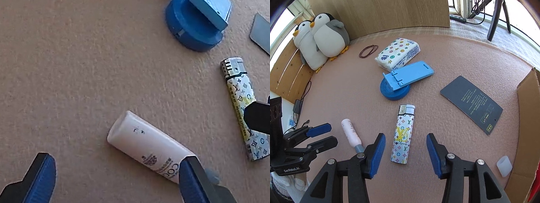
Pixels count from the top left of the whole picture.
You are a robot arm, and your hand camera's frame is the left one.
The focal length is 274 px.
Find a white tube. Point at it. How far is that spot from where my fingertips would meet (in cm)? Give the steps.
Where the fingertips would meet: pixel (116, 158), depth ≈ 13.1 cm
White tube: pixel (150, 147), depth ≈ 14.2 cm
Forward = object depth - fingertip depth = 14.2 - 13.1 = 1.1 cm
Right of the fingertips ≈ 1.7 cm
Down from the fingertips ≈ -0.3 cm
Straight-line distance = √(forward² + right² + down²) = √(1.1² + 1.7² + (-0.3)²) = 2.0 cm
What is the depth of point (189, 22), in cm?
19.3
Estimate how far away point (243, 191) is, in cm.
17.3
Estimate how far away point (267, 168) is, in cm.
19.0
